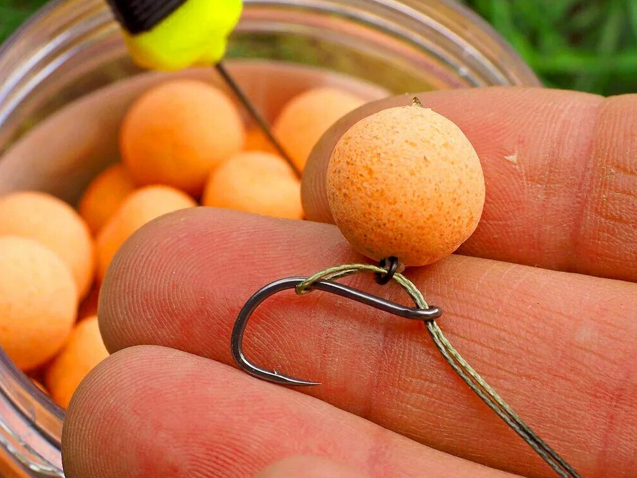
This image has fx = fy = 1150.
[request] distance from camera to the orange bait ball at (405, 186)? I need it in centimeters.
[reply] 10.5 cm
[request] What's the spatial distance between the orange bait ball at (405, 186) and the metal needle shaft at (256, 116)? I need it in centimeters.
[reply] 4.5 cm
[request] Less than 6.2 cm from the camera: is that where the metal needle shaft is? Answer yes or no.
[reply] no
